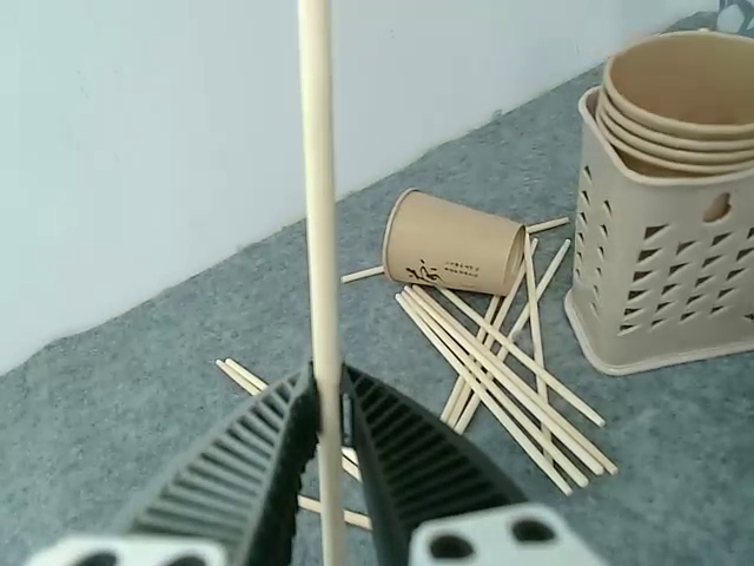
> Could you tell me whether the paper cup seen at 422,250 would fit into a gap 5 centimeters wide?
No.
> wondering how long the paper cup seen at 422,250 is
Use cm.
10.4 centimeters.
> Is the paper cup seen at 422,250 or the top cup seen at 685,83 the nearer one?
The top cup.
